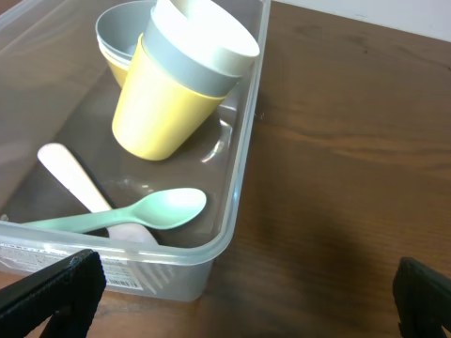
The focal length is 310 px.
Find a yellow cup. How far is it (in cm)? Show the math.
Position in the image: (163, 111)
Edges: (124, 85), (190, 135)
Size in the image = sqrt((190 - 124)**2 + (135 - 85)**2) = 83 px
Actual size ~ 6.1 cm
Depth = focal length * actual size / size in the image = 310 * 6.1 / 83 = 22.8 cm
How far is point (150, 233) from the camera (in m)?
0.234
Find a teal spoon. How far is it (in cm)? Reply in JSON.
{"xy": [170, 207], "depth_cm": 24.0}
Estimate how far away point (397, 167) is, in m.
0.315
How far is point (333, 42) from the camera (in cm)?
47.3
